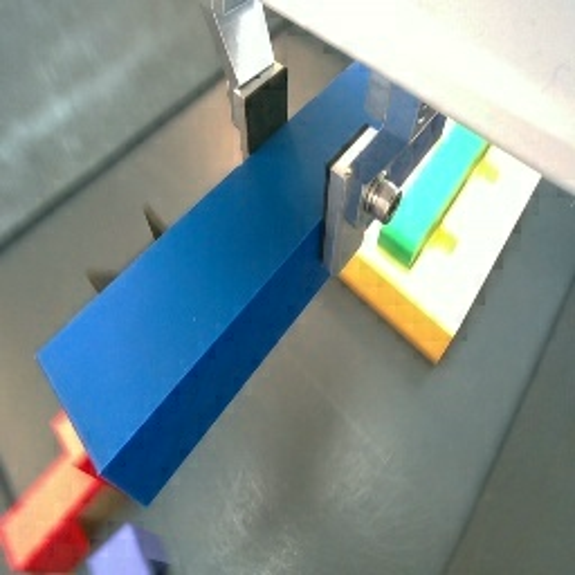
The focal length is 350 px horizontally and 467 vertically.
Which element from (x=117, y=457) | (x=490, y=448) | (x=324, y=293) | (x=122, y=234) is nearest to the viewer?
(x=117, y=457)

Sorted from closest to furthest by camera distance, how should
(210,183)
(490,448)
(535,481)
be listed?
(535,481) < (490,448) < (210,183)

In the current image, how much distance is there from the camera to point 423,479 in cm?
31.5

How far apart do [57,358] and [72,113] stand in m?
0.476

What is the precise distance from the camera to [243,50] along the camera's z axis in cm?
12.6

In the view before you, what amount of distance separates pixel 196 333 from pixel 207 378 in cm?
1.1

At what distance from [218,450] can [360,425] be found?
0.136 m

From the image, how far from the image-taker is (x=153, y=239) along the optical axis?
17.38 inches

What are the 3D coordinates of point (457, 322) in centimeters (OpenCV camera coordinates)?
(16.0, 2.4, 31.6)

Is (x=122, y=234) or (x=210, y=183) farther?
(x=210, y=183)

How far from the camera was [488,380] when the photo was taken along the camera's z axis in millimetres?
350

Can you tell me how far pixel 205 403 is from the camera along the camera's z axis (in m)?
0.111

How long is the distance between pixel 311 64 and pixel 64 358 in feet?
1.900

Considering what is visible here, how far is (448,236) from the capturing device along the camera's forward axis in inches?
14.09

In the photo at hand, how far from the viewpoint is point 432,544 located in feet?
0.964

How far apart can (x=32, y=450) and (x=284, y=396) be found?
0.248 m

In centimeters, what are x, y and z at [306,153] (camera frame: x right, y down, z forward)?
(1.0, -4.0, 13.9)

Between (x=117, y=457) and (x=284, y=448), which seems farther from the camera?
(x=284, y=448)

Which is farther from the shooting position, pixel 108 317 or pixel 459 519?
pixel 459 519

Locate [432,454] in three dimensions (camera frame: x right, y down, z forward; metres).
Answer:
(0.140, 0.117, 0.323)

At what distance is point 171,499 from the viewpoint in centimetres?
31.5

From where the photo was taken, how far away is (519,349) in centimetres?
36.3

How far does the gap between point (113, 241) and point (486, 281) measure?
451mm
